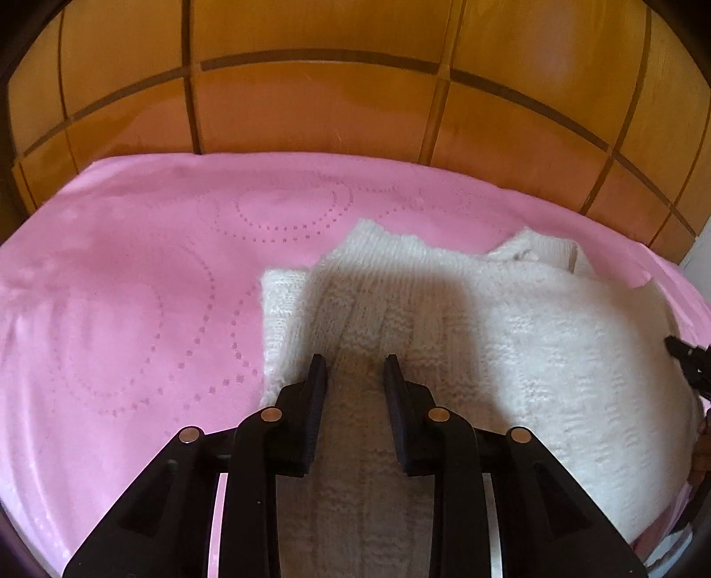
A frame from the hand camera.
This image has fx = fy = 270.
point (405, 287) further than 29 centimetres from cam No
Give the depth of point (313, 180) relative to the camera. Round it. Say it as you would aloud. Twenty-nine centimetres
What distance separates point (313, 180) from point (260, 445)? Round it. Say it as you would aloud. Twenty-nine centimetres
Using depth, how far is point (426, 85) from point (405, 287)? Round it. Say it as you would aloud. Thirty-three centimetres
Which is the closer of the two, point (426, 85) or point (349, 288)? Point (349, 288)
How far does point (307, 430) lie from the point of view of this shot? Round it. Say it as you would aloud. Eight centimetres
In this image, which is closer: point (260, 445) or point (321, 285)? Point (260, 445)
